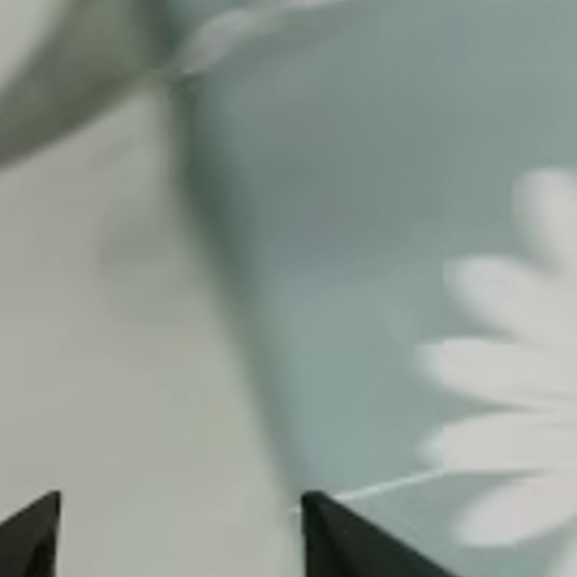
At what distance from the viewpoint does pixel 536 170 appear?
0.233 metres

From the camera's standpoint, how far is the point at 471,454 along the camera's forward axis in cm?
25.2

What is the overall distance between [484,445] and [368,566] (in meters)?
0.100

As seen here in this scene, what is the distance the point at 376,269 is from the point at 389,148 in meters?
0.030

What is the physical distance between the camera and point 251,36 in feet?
0.819

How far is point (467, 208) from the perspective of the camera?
24.0cm

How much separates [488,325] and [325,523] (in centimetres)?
8.5

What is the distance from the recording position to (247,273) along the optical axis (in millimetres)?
262

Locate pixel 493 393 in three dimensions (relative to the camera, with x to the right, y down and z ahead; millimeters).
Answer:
(49, 26, 247)

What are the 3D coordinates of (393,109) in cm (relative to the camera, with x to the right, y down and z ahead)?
(2.5, -4.2, 24.1)

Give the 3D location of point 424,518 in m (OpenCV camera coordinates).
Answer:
(0.035, 0.060, 0.260)

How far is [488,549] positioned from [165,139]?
0.135 metres

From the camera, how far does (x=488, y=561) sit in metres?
0.257

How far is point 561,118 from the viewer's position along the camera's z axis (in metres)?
0.229

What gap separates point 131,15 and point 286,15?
43 mm

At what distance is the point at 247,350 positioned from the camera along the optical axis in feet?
0.876

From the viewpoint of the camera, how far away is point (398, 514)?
26.2cm
